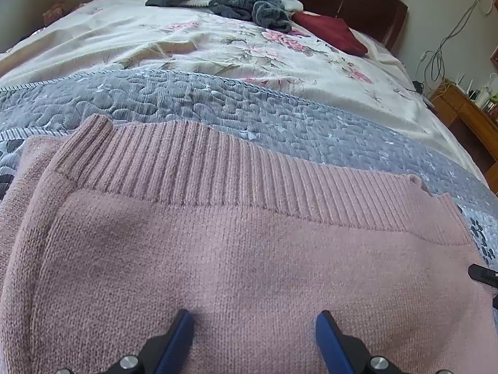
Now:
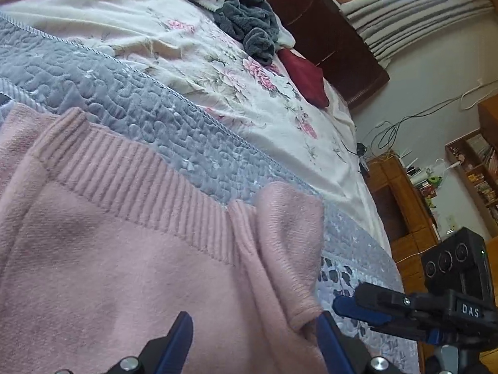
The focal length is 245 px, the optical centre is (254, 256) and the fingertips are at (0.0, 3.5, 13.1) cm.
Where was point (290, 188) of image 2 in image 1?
[370, 135]
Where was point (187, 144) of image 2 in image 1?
[239, 116]
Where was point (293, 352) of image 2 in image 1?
[440, 316]
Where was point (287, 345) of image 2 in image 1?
[433, 310]
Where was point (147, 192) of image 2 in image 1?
[201, 167]
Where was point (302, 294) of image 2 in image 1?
[429, 243]
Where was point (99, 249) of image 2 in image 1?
[153, 248]
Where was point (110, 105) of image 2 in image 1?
[136, 106]
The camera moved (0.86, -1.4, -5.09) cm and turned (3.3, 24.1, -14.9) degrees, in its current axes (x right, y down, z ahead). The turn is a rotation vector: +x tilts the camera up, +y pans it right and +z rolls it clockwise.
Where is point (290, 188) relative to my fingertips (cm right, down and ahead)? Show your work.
Match in image 1: (370, 135)
Lens distortion: too large to triangulate
Depth by eye ≈ 26.7 cm
Right of the camera ≈ 4.1 cm
Down from the camera ≈ -7.7 cm
From the fingertips = (right, down, depth) - fingertips = (4.1, -7.7, 26.7) - (0.0, 3.5, 13.1) = (4.1, -11.2, 13.6) cm
Between the fingers? no
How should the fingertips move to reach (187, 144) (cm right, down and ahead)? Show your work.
Match in image 1: (239, 116)
Lens distortion: too large to triangulate
Depth by eye ≈ 29.6 cm
Right of the camera ≈ -9.0 cm
Down from the camera ≈ -15.0 cm
From the fingertips = (right, down, depth) - fingertips = (-9.0, -15.0, 29.6) - (0.0, 3.5, 13.1) = (-9.0, -18.5, 16.5) cm
Between the fingers? no
